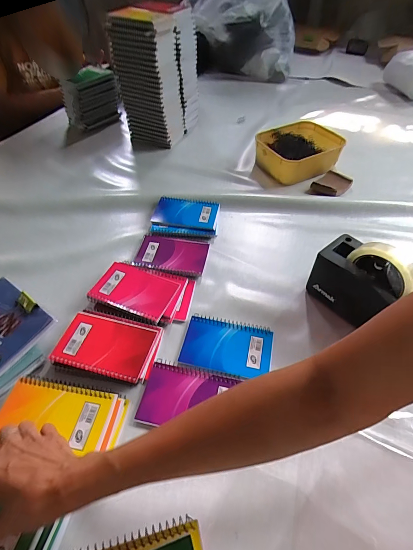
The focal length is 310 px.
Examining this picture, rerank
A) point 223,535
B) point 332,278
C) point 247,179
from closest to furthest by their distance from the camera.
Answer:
point 223,535
point 332,278
point 247,179

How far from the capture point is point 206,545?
0.320m

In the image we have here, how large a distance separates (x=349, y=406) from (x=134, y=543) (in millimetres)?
221

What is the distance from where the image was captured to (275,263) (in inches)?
23.34

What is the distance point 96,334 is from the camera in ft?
1.526

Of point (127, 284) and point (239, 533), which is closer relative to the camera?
point (239, 533)

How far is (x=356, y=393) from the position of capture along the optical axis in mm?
232

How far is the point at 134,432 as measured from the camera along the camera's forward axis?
39.6 cm

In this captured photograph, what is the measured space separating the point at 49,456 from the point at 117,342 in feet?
0.585

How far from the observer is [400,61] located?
1170 mm

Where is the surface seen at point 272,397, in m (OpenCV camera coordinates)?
(0.052, 0.097, 0.249)

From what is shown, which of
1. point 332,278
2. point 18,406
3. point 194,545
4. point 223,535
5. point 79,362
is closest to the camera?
point 194,545

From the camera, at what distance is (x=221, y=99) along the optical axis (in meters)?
1.036

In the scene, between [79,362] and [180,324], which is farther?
[180,324]

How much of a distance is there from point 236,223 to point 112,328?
33.8 centimetres

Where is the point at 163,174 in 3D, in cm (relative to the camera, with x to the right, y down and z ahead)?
(-11.1, -25.7, 80.1)

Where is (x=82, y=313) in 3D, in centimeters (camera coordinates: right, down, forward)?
(-19.2, 5.9, 48.9)

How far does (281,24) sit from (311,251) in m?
1.096

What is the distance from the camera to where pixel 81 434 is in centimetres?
37.0

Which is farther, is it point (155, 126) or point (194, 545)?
point (155, 126)

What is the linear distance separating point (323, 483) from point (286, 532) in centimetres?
6.7

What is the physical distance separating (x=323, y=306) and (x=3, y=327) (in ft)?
1.627

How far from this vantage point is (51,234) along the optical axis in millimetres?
647
